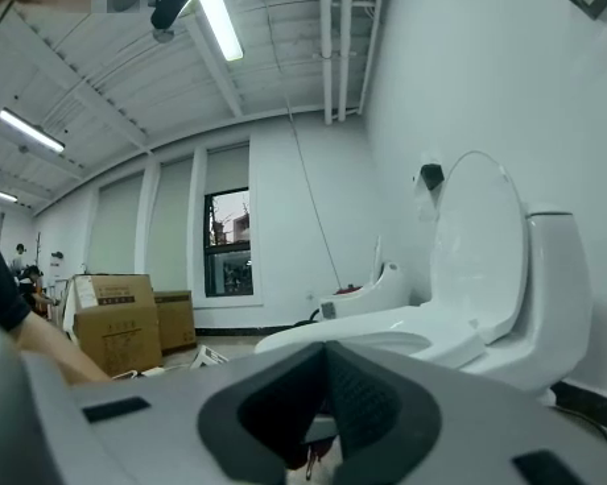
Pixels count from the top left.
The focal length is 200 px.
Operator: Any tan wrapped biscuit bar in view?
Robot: No
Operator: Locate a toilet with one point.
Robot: <490, 277>
